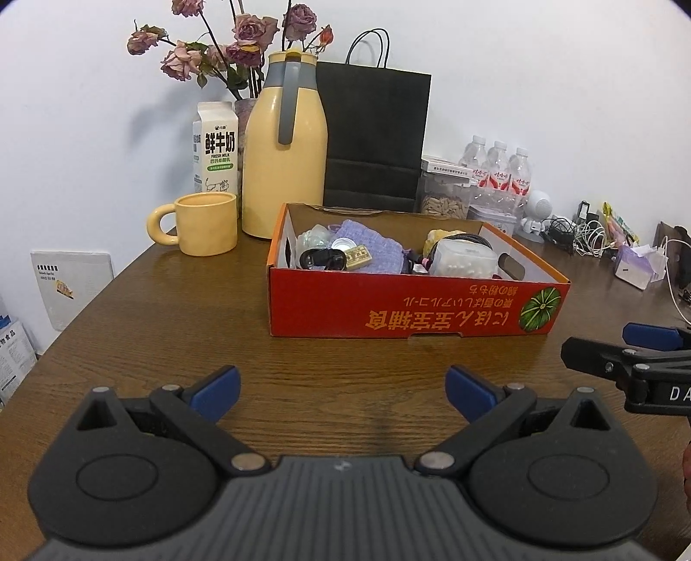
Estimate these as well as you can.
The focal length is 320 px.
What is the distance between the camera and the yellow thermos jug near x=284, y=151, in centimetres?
around 44.5 centimetres

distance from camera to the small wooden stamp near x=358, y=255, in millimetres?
around 352 millimetres

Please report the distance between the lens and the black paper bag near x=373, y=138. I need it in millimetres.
around 581 millimetres

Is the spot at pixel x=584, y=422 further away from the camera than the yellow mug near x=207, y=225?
no

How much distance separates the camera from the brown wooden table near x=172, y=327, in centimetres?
around 28.6 centimetres

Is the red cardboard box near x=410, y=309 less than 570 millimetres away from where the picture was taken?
yes

